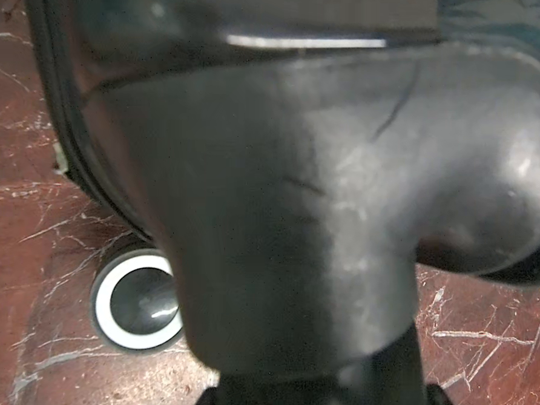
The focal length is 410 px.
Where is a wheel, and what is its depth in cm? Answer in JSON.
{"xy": [135, 295], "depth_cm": 23.4}
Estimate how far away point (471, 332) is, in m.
0.392
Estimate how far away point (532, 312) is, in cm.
43.3
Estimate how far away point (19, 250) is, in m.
0.227
